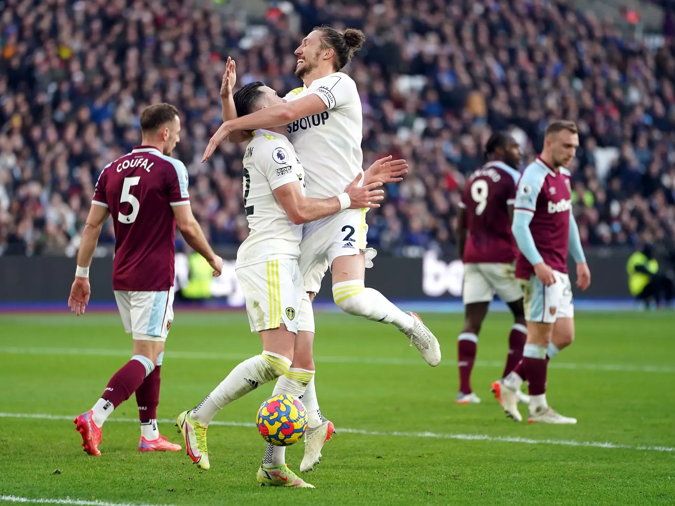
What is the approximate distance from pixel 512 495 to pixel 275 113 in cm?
238

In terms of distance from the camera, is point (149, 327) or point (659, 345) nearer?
point (149, 327)

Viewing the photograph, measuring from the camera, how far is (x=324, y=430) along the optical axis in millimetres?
11961

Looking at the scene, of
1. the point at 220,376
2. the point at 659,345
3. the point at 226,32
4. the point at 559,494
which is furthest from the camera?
the point at 226,32

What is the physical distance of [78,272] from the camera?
13.9 metres

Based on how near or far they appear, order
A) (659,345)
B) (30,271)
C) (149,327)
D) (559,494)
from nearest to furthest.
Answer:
(559,494) → (149,327) → (659,345) → (30,271)

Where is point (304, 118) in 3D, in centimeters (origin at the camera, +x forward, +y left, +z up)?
(1196, 19, 77)

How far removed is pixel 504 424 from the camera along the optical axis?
54.3ft

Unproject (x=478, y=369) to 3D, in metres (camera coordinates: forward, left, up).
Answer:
(24.98, -1.68, -1.39)

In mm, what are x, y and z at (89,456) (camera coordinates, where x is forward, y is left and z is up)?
(12900, 1525, -1254)

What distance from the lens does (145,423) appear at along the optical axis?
45.1ft

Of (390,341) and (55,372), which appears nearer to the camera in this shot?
(55,372)

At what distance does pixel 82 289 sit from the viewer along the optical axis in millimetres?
13846

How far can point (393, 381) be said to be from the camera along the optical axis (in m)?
22.6

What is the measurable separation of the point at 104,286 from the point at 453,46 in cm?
2077

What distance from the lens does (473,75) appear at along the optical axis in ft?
199

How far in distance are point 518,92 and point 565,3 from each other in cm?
1065

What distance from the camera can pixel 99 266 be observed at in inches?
1666

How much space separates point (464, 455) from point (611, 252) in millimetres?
38681

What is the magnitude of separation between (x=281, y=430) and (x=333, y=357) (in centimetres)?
1655

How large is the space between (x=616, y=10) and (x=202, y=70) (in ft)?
88.1

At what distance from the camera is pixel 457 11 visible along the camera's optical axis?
64370mm

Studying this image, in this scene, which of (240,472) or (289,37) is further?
(289,37)
